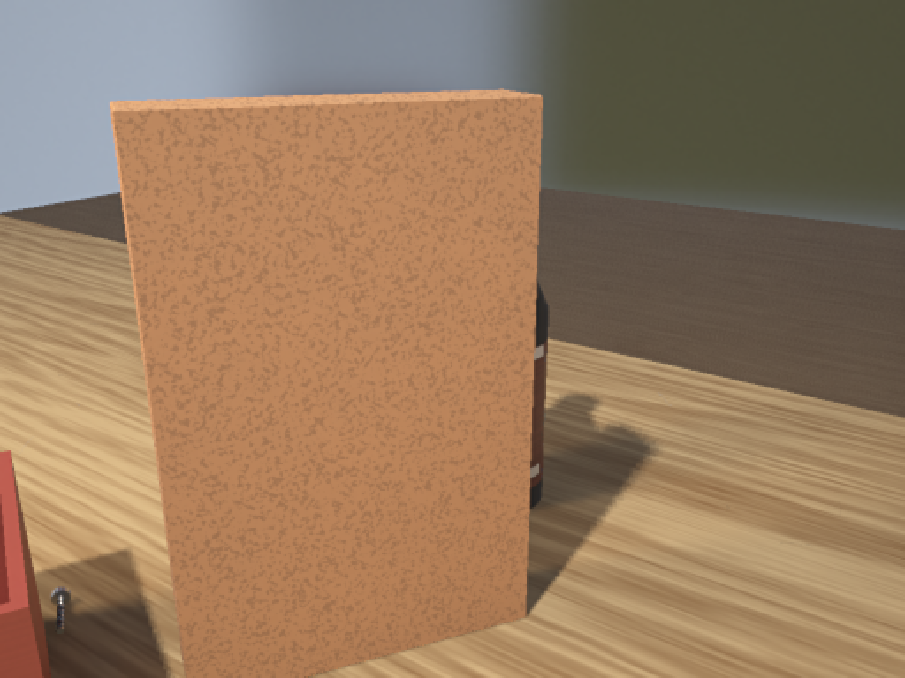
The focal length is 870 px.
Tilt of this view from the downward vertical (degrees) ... 70
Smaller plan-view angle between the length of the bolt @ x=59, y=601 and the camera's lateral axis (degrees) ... 68
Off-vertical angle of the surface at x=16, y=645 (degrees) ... 0
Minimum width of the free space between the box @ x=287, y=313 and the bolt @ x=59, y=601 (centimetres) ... 6.3
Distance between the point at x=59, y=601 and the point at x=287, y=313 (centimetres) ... 22.5
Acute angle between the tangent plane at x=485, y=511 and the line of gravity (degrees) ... 0
